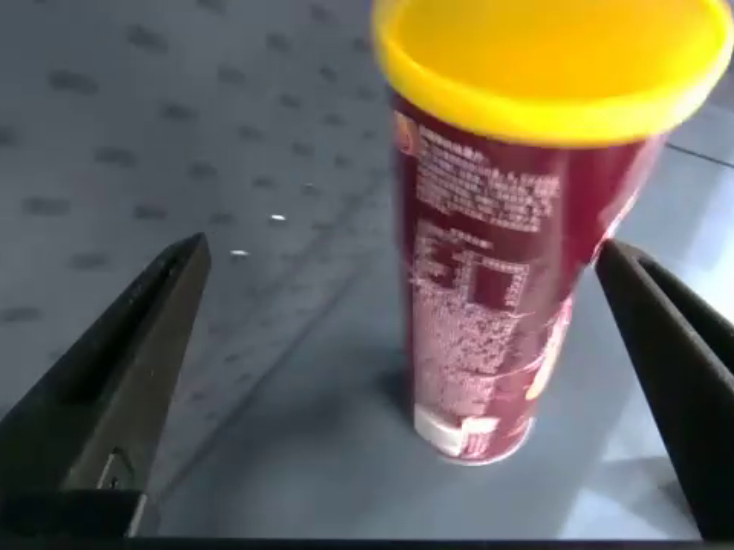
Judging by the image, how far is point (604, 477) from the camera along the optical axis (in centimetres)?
22.6

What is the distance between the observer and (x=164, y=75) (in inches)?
5.87

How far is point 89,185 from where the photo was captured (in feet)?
0.47

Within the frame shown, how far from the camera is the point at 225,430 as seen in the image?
0.800 ft

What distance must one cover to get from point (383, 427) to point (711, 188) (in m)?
0.29

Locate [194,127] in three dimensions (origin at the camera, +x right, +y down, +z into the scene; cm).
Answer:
(-5.7, -4.9, 16.6)

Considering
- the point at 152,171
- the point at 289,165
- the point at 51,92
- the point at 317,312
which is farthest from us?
the point at 317,312

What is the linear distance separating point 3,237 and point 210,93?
0.07 meters

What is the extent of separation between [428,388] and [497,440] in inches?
1.71

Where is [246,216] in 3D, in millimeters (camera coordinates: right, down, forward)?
(-50, -24, 208)

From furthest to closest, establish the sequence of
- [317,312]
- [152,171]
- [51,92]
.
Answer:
[317,312], [152,171], [51,92]

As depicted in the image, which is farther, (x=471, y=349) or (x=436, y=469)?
(x=436, y=469)

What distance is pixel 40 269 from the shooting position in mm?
142

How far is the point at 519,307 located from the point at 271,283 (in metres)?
0.14

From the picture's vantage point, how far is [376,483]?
0.740ft

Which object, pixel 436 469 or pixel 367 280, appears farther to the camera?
pixel 367 280

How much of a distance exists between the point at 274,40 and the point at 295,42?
0.01 metres

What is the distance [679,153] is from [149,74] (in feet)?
1.24

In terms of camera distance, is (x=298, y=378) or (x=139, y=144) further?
(x=298, y=378)

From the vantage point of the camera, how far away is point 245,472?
9.07 inches

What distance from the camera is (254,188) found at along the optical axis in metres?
0.20

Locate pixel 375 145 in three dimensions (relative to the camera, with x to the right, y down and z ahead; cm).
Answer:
(0.4, -6.8, 26.7)

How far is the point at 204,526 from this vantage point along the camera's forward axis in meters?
0.22
